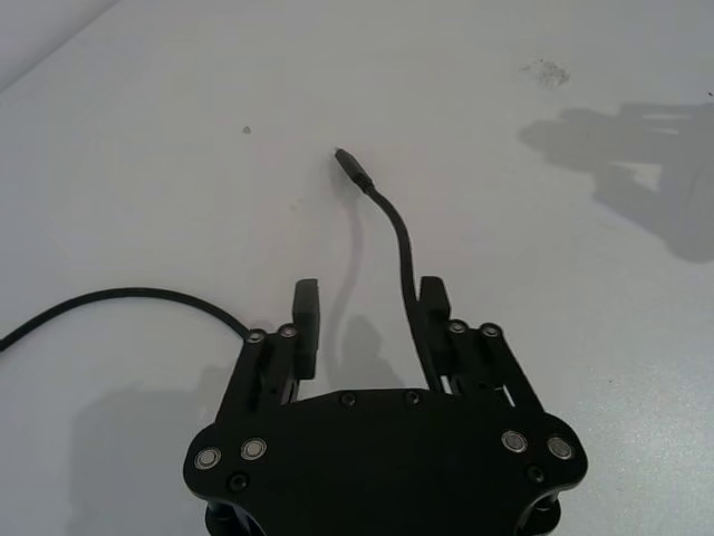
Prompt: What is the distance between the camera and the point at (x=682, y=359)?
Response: Roughly 7.5 inches.

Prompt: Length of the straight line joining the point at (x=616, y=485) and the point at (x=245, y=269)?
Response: approx 7.0 inches

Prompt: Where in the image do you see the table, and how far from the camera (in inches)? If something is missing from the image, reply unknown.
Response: (x=169, y=134), 9.4 inches

